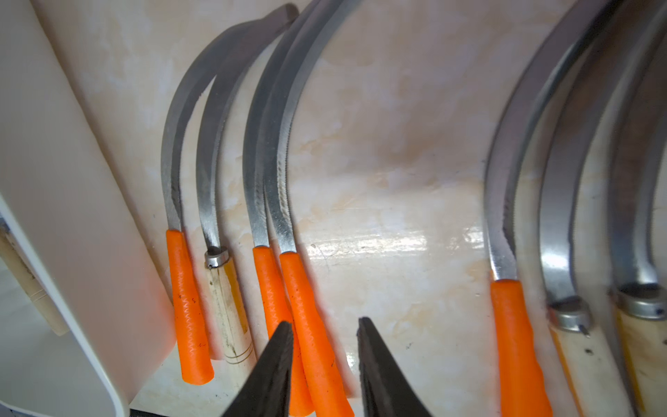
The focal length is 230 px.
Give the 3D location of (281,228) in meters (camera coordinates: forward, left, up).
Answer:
(0.168, 0.032, -0.018)

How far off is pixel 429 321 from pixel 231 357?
0.161 m

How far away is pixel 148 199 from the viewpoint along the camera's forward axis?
198 millimetres

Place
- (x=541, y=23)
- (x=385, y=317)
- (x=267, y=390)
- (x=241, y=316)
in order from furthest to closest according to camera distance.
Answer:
(x=241, y=316), (x=385, y=317), (x=541, y=23), (x=267, y=390)

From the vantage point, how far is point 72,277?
0.490 feet

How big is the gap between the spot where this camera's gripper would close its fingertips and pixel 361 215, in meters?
0.075

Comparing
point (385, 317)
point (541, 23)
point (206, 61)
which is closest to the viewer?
point (541, 23)

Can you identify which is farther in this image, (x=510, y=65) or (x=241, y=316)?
(x=241, y=316)

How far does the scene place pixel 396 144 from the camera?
0.440 feet

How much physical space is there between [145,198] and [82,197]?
0.125 ft

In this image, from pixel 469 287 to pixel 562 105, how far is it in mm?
102

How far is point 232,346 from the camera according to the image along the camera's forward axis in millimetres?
193

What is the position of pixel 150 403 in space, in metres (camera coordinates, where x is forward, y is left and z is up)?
(0.309, 0.232, -0.250)

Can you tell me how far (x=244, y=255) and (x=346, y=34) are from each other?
6.24 inches

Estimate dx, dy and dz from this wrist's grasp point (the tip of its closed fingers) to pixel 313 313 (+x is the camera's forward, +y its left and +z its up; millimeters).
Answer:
(80, 10, -27)

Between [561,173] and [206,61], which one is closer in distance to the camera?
[561,173]

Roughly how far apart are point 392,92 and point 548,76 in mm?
70

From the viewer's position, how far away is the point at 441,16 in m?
0.112

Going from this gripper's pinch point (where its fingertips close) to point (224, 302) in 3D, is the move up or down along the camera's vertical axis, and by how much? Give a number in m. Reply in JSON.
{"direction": "down", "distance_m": 0.023}

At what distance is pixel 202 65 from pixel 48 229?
5.27 inches

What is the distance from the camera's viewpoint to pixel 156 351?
0.199 m

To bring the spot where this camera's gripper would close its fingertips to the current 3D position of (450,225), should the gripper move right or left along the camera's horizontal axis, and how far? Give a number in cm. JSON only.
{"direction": "right", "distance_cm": 7.3}

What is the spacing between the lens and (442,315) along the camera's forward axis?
0.518ft

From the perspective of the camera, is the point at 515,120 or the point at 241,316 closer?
the point at 515,120

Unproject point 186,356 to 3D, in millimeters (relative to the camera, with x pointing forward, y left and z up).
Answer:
(216, 130, -134)

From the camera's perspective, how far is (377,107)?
131 millimetres

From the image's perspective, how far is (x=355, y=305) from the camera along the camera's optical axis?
175 mm
